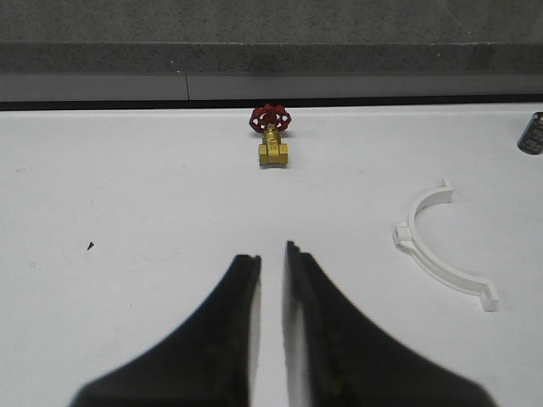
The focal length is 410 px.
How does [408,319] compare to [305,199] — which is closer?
[408,319]

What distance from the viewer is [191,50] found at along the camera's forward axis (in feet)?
1.67

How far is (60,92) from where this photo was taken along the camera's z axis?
0.56m

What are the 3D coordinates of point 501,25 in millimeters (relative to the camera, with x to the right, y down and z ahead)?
(295, -206, 540)

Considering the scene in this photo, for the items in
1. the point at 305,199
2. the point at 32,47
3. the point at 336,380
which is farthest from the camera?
the point at 32,47

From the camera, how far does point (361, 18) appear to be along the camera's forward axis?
0.55 meters

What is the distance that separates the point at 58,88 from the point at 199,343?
22.48 inches

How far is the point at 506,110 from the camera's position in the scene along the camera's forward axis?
583mm

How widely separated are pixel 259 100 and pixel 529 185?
351mm

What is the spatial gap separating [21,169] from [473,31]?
22.39 inches

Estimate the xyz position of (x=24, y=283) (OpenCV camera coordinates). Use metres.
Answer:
(-0.223, 0.089, 0.377)

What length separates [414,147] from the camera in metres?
0.53

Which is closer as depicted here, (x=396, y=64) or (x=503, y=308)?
(x=503, y=308)

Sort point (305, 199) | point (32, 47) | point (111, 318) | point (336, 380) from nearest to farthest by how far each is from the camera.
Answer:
point (336, 380) → point (111, 318) → point (305, 199) → point (32, 47)

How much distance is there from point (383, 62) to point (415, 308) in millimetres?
312

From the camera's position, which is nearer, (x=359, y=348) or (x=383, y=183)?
(x=359, y=348)

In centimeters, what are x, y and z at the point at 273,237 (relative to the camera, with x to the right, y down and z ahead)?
(0.1, 5.4, 42.2)

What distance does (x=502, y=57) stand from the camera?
21.52 inches

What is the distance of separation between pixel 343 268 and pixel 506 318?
144 mm

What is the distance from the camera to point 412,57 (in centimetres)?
53.1

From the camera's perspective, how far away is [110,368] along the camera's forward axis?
0.33 m

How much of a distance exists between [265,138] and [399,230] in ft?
0.62

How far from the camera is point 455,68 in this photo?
552 mm
